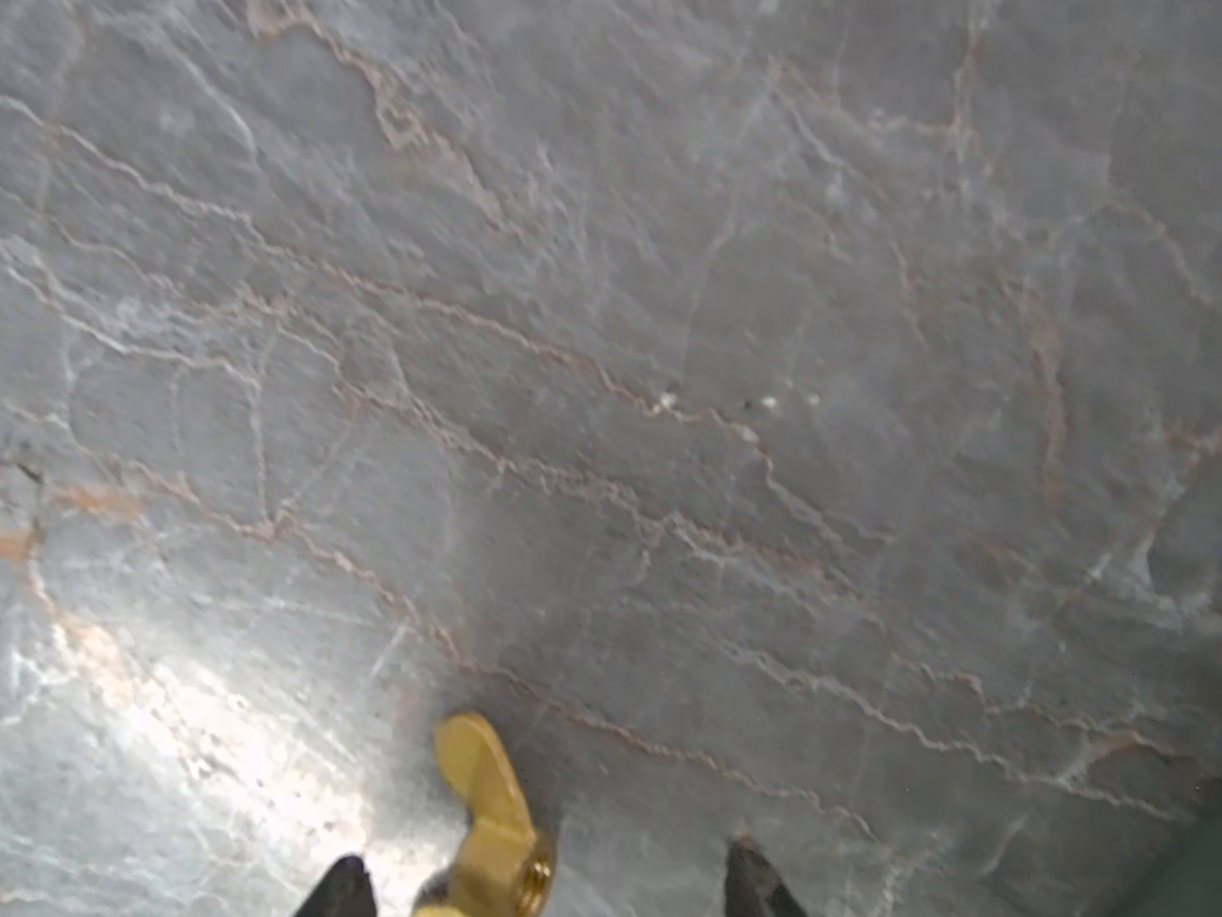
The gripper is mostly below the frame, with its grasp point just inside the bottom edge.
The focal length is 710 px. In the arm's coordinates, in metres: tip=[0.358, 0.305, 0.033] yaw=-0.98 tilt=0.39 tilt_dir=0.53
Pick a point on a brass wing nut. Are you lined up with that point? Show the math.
Brass wing nut: at (483, 846)
Where the gripper would land: (558, 827)
Gap right in the image ≈ -0.011 m
Gap up in the image ≈ 0.001 m
Image right, in the arm's axes = (cos(yaw), sin(yaw)) = (cos(-0.98), sin(-0.98)) = (0.557, -0.830)
Image up, in the arm's axes = (-sin(yaw), cos(yaw)) = (0.830, 0.557)
Move = gap right * image right + gap up * image up = -0.011 * (0.557, -0.830) + 0.001 * (0.830, 0.557) = (-0.005, 0.010) m
Goal = tip + move = (0.358, 0.305) + (-0.005, 0.010) = (0.353, 0.315) m
Length of the move = sqrt((-0.005)^2 + 0.010^2) = 0.011 m
Lined up (within 0.02 m)? 0.011 < 0.02, so yes
